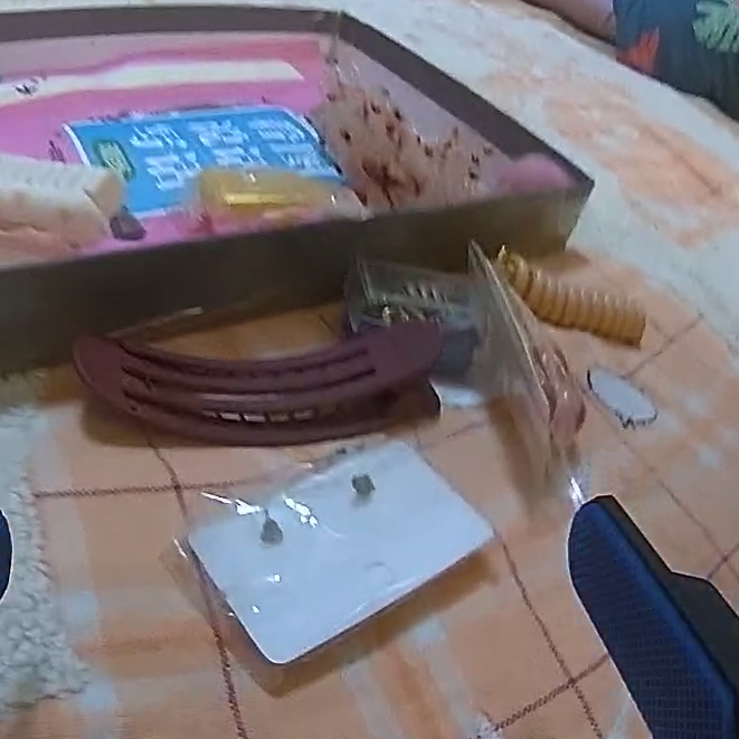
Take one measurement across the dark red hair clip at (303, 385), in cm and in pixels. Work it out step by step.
Physical span ≈ 9.3 cm
Opposite edges: (92, 396), (429, 380)
Span in the image = sqrt((429 - 92)^2 + (396 - 380)^2) = 337 px
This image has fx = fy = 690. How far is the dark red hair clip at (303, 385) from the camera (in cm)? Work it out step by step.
Distance = focal length * physical span / span in the image = 690 * 9.3 / 337 = 19.0 cm
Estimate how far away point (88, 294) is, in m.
0.187
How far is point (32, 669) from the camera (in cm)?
12.1
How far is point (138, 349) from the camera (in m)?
0.192
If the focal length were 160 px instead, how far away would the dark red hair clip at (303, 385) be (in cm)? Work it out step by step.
Distance = focal length * physical span / span in the image = 160 * 9.3 / 337 = 4.4 cm
